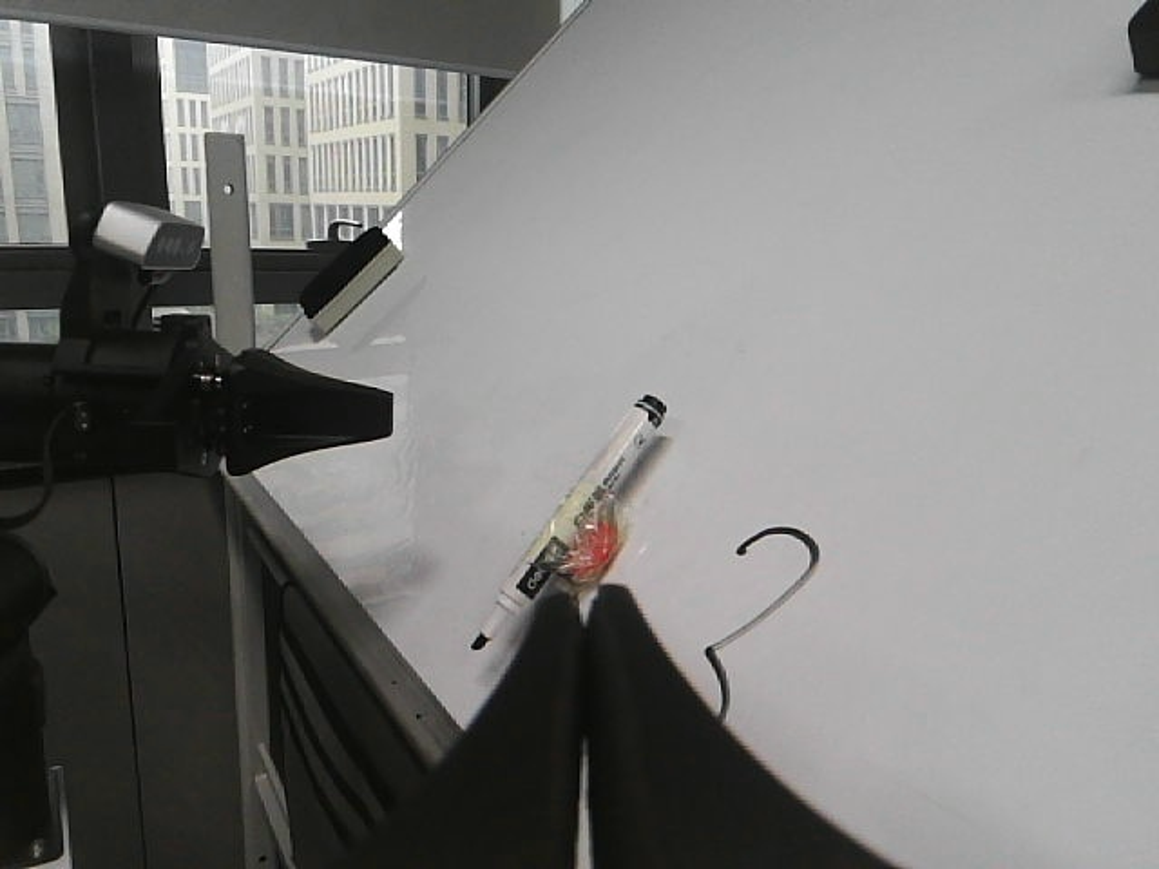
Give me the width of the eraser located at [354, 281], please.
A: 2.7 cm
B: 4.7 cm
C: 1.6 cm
B
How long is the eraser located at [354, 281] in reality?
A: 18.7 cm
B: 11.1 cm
B
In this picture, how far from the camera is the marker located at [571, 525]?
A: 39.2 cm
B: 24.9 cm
A
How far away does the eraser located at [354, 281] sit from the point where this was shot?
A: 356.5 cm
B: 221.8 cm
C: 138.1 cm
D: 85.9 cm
D
